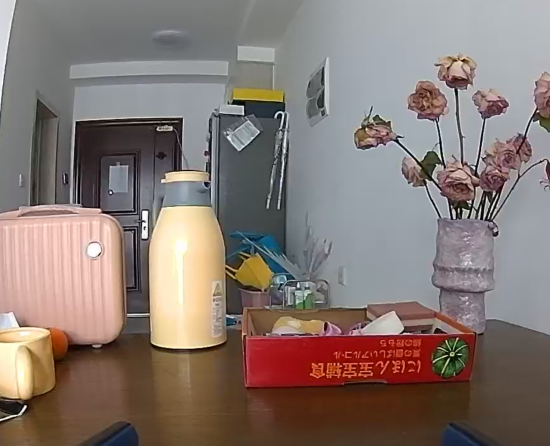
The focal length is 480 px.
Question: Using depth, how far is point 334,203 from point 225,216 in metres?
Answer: 1.17m

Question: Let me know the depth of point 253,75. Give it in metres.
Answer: 4.05m

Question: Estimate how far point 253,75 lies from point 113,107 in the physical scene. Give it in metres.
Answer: 1.71m

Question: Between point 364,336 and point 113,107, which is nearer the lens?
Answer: point 364,336

